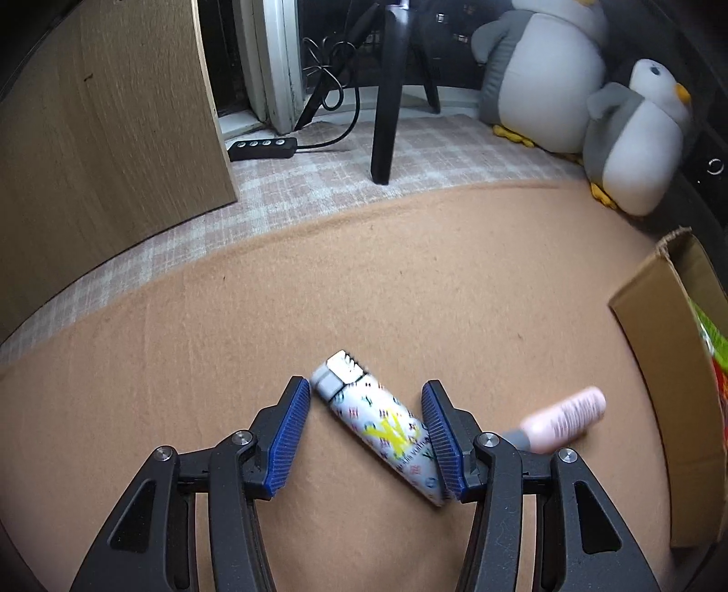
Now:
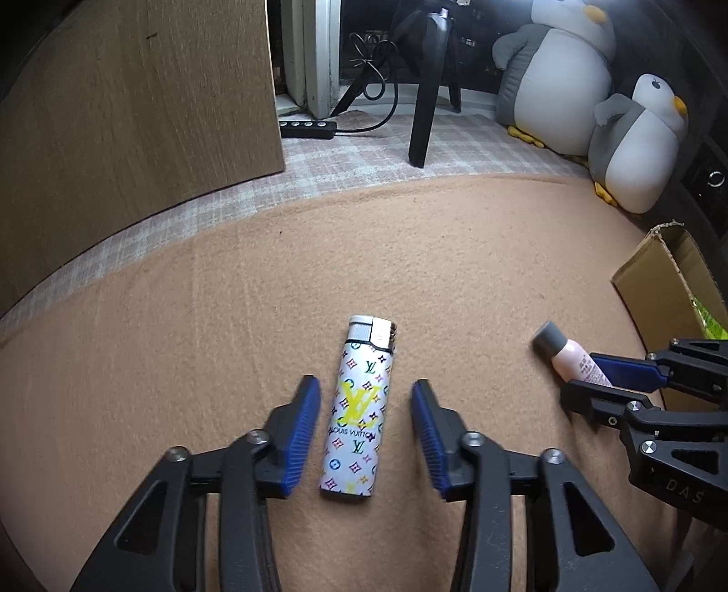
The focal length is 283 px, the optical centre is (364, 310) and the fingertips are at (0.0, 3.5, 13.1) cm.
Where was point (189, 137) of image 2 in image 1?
[136, 176]
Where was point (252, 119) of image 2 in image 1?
[195, 151]
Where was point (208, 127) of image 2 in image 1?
[152, 165]
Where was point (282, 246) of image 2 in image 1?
[224, 295]
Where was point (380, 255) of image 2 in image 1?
[324, 302]
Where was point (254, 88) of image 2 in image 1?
[192, 118]
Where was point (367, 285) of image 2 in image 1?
[307, 340]
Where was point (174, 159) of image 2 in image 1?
[126, 200]
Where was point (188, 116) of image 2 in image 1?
[132, 156]
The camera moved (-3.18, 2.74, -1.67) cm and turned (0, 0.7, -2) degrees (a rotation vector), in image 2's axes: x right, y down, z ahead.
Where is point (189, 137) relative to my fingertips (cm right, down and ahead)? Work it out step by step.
In image 1: (136, 176)
Lens distortion: too large to triangulate
Depth by eye ~ 14.7 cm
Right of the camera ~ -12.9 cm
Down from the camera ~ -12.7 cm
Offset = (right, down, depth) - fingertips = (-12.9, -12.7, 14.7) - (0.0, 3.5, 13.1) = (-12.9, -16.2, 1.6) cm
Between the fingers? no
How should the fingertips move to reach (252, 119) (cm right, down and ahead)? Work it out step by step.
In image 1: (195, 151)
Lens distortion: too large to triangulate
Depth by eye ~ 15.9 cm
Right of the camera ~ -8.2 cm
Down from the camera ~ -14.0 cm
Offset = (right, down, depth) - fingertips = (-8.2, -14.0, 15.9) - (0.0, 3.5, 13.1) = (-8.2, -17.5, 2.8) cm
Between the fingers? no
